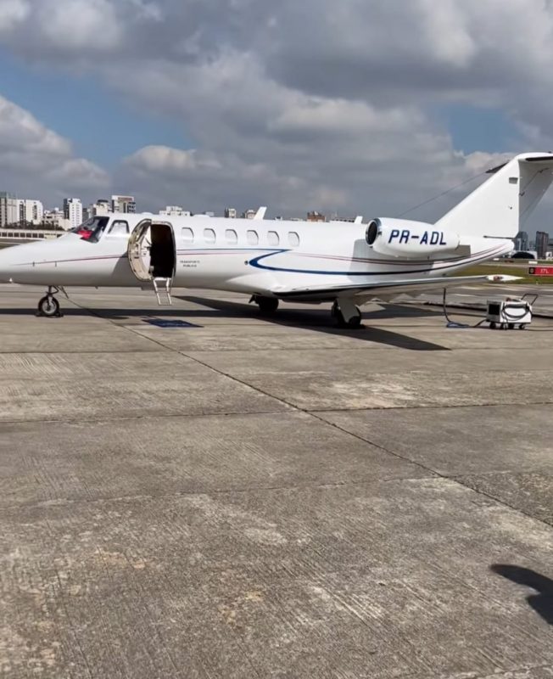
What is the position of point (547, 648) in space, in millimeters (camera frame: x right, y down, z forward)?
(1265, 1439, 3191)

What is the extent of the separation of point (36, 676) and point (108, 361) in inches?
323

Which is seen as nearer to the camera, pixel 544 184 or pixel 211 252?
pixel 211 252

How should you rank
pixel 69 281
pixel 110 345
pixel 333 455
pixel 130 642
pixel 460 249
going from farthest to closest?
1. pixel 460 249
2. pixel 69 281
3. pixel 110 345
4. pixel 333 455
5. pixel 130 642

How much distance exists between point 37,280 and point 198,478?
11.8 meters

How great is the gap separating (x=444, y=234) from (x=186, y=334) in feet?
27.5

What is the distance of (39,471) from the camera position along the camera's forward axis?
5.38 m

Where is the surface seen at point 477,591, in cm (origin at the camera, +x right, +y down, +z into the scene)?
(110, 137, 373)

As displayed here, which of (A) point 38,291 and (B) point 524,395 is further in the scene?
(A) point 38,291

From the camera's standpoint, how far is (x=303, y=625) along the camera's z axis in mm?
3320

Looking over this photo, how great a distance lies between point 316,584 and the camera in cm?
373

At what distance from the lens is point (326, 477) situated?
5.55m

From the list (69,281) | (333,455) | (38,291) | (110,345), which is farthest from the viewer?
(38,291)

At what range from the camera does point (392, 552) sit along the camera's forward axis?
13.7 ft

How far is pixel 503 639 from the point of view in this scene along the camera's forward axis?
3.26 m

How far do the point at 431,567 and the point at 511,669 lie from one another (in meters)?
0.99

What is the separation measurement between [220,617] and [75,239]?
1403 centimetres

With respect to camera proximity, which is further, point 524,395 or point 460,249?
point 460,249

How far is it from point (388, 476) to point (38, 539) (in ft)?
9.13

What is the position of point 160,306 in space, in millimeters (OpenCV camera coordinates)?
(-3497, -986, 20656)

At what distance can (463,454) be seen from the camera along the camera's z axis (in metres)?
6.35

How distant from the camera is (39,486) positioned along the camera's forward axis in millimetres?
5035

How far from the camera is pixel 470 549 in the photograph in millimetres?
4250
